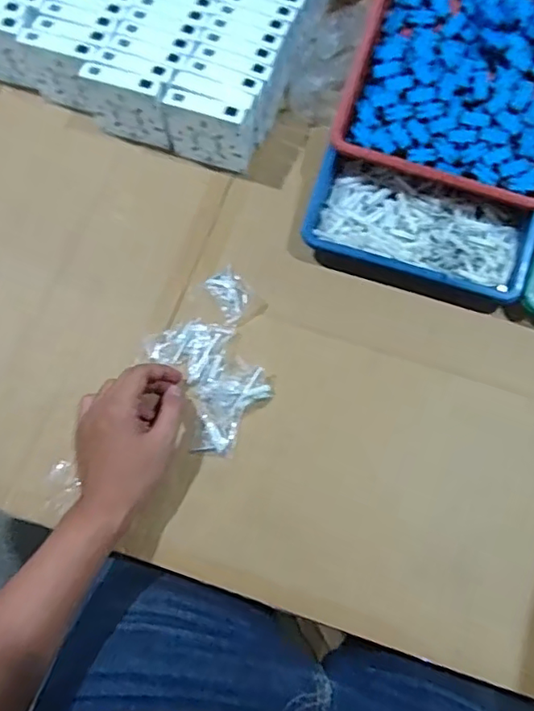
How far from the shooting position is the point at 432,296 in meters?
0.61

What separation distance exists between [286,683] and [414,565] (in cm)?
17.1

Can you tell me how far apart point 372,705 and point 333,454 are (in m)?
0.23

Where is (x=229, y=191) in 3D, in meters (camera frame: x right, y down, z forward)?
(-0.041, -0.185, 0.655)

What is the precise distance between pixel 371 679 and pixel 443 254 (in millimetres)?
420

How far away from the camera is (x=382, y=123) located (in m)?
0.61

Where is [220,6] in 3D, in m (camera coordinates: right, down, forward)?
(-0.050, -0.386, 0.643)

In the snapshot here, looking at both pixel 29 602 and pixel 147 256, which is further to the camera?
pixel 147 256

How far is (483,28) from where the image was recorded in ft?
1.90

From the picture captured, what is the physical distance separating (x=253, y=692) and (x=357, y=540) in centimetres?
17.8

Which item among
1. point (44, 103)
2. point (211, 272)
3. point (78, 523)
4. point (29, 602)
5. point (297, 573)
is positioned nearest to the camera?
point (29, 602)

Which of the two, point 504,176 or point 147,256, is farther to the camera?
point 147,256

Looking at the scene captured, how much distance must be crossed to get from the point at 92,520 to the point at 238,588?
0.535ft

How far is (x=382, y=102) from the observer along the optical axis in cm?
60.7

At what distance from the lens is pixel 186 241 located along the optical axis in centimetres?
64.7

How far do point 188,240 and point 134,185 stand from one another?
0.10 metres

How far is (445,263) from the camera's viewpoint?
0.61 meters

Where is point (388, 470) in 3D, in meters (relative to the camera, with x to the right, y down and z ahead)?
(0.126, 0.119, 0.585)

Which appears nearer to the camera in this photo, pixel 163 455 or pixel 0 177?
pixel 163 455

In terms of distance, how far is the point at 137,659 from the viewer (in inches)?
18.59

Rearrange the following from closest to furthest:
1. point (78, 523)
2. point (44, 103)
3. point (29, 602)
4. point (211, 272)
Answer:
point (29, 602) < point (78, 523) < point (211, 272) < point (44, 103)

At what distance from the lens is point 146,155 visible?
690 mm

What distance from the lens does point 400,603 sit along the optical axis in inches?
21.56
